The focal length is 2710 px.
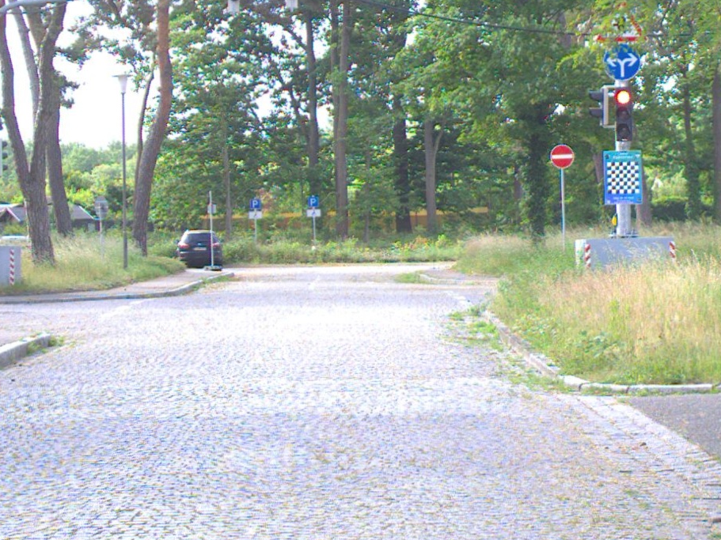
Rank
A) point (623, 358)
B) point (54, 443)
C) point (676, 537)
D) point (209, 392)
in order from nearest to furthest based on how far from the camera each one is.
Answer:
1. point (676, 537)
2. point (54, 443)
3. point (209, 392)
4. point (623, 358)

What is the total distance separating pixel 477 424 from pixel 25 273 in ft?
134

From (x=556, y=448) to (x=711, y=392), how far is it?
592 centimetres

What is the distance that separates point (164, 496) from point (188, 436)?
415 centimetres

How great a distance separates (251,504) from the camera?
47.4 feet

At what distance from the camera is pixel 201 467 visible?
1648 cm

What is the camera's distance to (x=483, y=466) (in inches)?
657

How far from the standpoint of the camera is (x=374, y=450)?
17677mm

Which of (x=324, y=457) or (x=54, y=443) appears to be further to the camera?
(x=54, y=443)

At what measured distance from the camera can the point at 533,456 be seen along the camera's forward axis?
1749 cm

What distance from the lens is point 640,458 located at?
17.7 meters

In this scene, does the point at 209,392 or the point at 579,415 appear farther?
the point at 209,392

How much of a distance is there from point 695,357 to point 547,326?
842 centimetres

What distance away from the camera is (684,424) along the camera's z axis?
20.4m

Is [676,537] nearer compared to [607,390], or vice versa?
[676,537]

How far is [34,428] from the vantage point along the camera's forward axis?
66.6ft

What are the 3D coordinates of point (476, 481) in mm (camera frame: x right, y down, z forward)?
(677, 1228, 15873)

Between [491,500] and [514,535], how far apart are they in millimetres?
1502

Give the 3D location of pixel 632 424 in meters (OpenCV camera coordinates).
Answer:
(2.07, 1.17, 20.66)

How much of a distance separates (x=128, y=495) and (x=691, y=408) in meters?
7.94

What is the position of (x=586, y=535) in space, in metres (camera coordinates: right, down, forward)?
(1.10, 1.29, 13.21)

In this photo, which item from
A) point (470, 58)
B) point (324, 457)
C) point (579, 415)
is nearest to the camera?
point (324, 457)

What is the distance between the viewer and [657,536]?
13312mm
